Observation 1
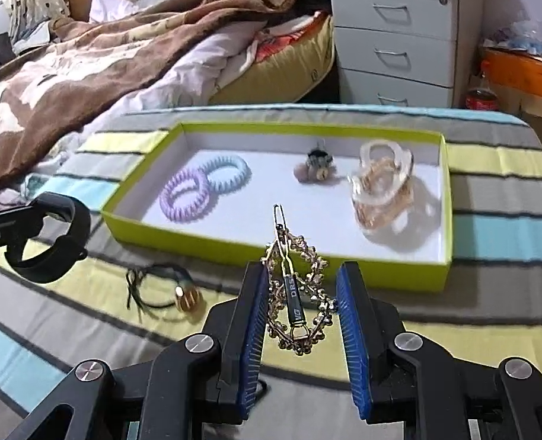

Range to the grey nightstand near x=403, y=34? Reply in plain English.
Approximately 85.9 cm.
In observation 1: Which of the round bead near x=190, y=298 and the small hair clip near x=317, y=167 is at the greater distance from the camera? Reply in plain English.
I'd go with the small hair clip.
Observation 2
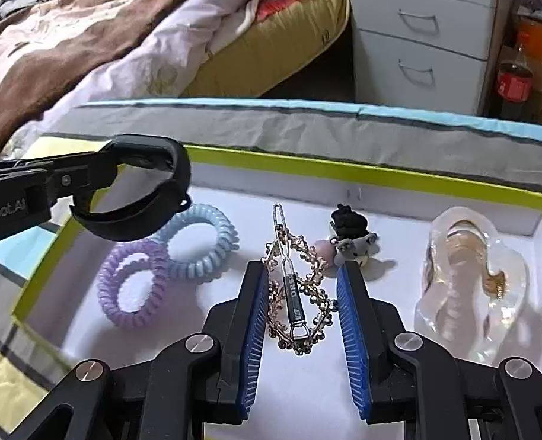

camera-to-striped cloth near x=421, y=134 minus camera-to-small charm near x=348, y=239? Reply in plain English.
Estimated 6.4 cm.
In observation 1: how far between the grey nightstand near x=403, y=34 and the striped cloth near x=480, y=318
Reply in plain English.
Roughly 90.4 cm in a straight line.
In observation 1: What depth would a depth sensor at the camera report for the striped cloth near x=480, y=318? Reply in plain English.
Around 20.0 cm.
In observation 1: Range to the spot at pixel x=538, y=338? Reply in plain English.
Estimated at 17.6 cm.
